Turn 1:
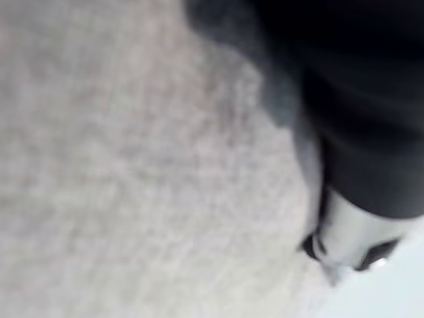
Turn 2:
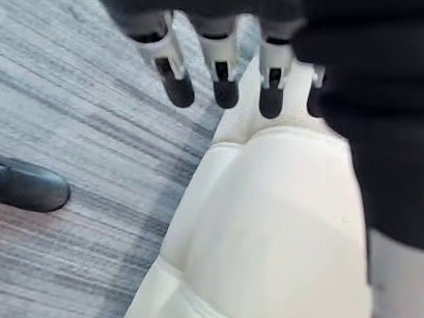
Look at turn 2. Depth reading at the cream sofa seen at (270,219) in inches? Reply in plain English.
From the lens, the cream sofa seen at (270,219) is about 10.8 inches away.
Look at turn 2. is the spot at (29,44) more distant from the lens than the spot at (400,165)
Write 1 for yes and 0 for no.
1
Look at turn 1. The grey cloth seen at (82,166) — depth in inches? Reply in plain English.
From the lens, the grey cloth seen at (82,166) is about 2.3 inches away.
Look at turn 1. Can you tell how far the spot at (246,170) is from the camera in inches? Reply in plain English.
The estimated depth of the spot at (246,170) from the camera is 2.8 inches.
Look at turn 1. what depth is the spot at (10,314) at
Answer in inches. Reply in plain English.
Measured from the camera, the spot at (10,314) is 2.4 inches away.
